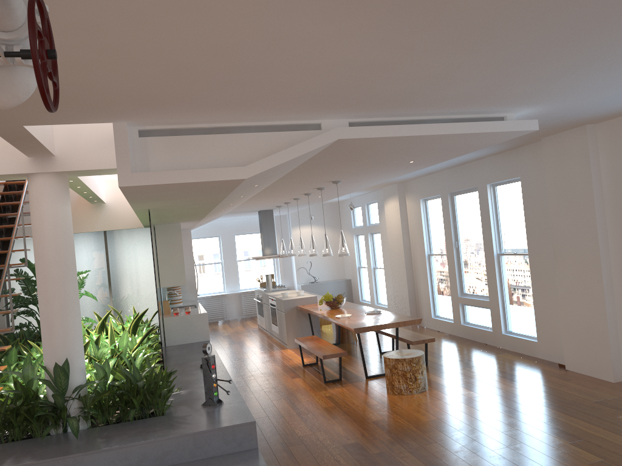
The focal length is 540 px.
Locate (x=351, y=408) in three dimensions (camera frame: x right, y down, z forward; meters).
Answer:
(0.42, 1.82, 5.61)

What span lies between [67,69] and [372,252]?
10.00 meters

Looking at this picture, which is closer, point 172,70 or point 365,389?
point 172,70

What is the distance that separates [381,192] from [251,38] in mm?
8965

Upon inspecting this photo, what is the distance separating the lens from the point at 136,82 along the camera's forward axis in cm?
289

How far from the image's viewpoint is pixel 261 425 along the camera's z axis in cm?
535

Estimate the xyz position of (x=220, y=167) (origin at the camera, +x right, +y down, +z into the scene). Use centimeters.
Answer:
(-67, -48, 399)

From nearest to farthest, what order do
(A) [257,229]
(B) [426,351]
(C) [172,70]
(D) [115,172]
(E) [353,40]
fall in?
(E) [353,40]
(C) [172,70]
(D) [115,172]
(B) [426,351]
(A) [257,229]

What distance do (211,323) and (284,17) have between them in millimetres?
11797

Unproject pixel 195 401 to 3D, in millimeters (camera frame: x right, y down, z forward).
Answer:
(-1094, 1593, 5091)

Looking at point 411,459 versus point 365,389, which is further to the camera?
point 365,389

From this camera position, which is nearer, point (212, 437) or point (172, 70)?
point (172, 70)

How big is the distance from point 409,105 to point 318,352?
3687mm

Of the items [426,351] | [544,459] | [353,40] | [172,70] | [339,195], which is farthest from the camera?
[339,195]

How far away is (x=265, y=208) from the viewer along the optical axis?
10.8 meters

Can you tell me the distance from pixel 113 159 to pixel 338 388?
3.65 m

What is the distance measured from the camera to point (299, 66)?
288 centimetres

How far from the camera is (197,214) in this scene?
23.1 ft

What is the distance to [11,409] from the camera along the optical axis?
14.4 ft

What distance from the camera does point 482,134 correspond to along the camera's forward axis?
4.53 metres

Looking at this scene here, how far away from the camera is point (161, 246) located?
8383mm

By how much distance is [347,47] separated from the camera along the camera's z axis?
8.72 ft

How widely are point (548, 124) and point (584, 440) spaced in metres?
2.97
